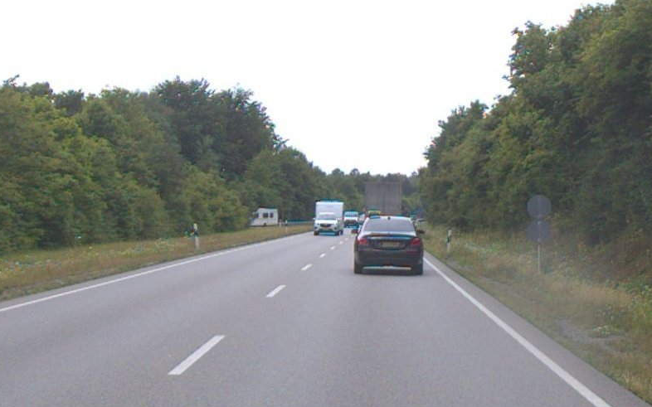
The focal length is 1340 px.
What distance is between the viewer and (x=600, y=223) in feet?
138

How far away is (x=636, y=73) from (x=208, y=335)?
18498 mm

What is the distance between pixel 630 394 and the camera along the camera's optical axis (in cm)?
1154

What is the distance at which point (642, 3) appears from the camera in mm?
32005

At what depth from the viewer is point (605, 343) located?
15555mm

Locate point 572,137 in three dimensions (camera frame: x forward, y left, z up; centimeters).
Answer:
(4427, -821, 211)

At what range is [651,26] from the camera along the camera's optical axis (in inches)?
1292

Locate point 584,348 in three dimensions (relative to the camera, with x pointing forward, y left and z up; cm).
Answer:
(1565, -304, -163)

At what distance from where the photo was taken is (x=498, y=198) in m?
74.6

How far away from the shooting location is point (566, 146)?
4772 cm

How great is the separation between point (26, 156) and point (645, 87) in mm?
45087

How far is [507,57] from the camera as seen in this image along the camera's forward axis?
257 ft

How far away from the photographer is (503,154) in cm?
7066

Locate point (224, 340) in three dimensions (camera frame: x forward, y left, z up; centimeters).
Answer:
(1629, 122, -158)
